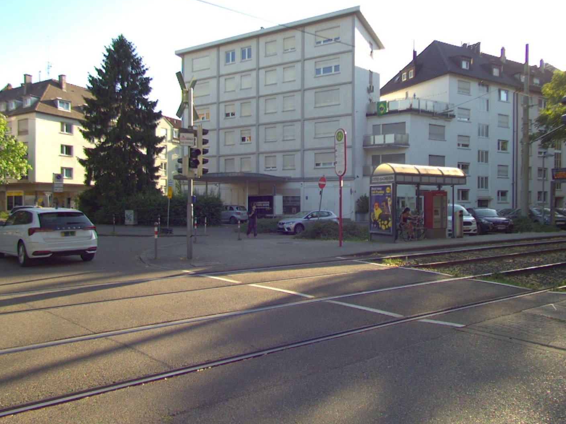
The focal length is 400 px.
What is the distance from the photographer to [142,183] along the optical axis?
1208 inches

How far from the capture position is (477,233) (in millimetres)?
19142

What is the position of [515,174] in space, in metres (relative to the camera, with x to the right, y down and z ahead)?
(26.39, -4.20, 45.85)

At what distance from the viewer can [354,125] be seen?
37.1 metres

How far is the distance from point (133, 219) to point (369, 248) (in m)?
20.3

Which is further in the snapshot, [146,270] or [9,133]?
[9,133]

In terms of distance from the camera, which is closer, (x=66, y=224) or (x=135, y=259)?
(x=66, y=224)

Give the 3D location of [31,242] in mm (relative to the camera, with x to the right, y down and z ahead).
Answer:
(-5938, 705, 9403)

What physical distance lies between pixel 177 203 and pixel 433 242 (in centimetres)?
1841

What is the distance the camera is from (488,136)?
4392 cm

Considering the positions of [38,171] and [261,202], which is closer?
[261,202]

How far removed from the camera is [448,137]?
4069cm

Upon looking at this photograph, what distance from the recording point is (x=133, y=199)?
2921cm

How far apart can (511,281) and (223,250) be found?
8.75 meters

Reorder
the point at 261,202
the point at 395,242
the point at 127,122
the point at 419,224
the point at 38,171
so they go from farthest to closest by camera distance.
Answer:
the point at 38,171 > the point at 261,202 > the point at 127,122 > the point at 419,224 > the point at 395,242

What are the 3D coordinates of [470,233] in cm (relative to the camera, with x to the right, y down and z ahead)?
(884, 97, 1904)

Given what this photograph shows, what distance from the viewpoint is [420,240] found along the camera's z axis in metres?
16.9

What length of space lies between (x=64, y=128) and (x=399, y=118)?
4064 cm

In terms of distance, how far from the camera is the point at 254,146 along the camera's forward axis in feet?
138

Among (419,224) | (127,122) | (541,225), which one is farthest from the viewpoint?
(127,122)

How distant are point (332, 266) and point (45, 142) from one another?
49309mm

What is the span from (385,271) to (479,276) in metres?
1.90

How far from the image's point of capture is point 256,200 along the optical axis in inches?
1466
